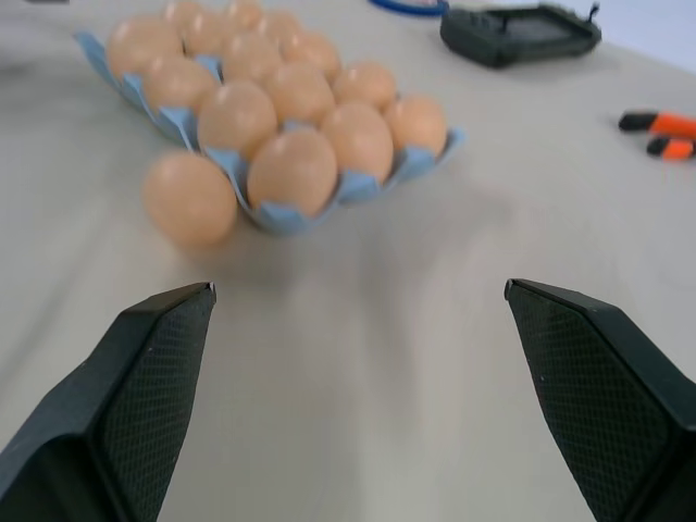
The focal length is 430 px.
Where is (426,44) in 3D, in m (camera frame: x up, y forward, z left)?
(0.228, 0.449, -0.089)

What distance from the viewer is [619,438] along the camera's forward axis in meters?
0.064

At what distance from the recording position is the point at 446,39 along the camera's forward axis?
0.430 metres

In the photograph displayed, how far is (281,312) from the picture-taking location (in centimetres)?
18.0

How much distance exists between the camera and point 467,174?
10.49 inches

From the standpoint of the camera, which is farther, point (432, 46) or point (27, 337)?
point (432, 46)

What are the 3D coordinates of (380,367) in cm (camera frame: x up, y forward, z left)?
(-4.1, 16.7, -1.5)

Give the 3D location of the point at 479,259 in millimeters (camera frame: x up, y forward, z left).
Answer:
(1, 214, -68)

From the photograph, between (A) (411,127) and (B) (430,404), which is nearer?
(B) (430,404)

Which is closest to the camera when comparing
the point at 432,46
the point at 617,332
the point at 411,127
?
the point at 617,332

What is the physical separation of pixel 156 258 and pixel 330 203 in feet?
0.274

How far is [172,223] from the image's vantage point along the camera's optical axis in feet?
0.586

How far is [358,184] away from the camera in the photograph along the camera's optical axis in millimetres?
203

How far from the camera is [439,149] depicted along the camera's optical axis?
0.765 ft

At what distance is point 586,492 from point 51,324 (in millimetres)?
178

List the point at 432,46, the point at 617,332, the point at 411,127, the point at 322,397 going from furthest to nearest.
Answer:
the point at 432,46, the point at 411,127, the point at 322,397, the point at 617,332

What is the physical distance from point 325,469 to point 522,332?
80mm

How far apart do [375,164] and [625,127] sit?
0.836 ft

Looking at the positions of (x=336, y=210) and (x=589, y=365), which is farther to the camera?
(x=336, y=210)

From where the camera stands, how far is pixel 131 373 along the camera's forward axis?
62mm

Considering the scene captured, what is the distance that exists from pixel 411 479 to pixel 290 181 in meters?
0.122

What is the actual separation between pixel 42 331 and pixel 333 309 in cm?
11.1

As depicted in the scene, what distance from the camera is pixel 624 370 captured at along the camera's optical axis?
6.3 cm
